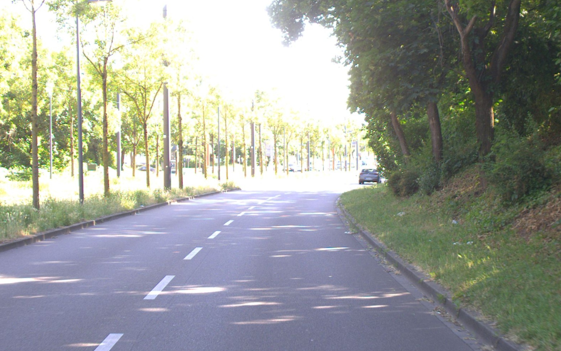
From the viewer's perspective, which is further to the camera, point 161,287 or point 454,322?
point 161,287

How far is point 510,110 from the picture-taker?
31.2 meters

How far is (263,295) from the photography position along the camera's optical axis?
14.8m

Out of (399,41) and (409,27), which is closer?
(409,27)

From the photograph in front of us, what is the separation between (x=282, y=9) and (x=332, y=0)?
17.2ft

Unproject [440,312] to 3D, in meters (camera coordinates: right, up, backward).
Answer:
(1.72, -1.47, -13.20)

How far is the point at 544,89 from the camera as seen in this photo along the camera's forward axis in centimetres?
3069

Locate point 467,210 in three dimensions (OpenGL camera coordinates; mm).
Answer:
(3767, -693, -24642)

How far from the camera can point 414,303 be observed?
46.2 feet

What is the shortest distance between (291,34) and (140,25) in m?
4.90

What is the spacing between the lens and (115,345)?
10.5 metres

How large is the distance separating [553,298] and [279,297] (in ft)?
13.6

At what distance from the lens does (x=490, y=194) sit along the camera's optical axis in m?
24.7

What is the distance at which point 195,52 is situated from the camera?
50317 mm

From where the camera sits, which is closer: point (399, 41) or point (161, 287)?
point (161, 287)

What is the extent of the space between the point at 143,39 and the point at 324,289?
26.6 meters

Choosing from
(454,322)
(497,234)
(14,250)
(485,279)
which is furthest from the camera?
(14,250)

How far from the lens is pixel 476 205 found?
953 inches

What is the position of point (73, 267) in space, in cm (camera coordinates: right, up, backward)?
(-312, -138, -1840)

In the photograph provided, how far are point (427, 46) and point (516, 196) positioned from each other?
509 cm

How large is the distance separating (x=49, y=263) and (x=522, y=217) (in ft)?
24.5

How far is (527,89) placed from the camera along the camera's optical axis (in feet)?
95.3

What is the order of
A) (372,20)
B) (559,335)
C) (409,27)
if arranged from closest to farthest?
(559,335) < (409,27) < (372,20)
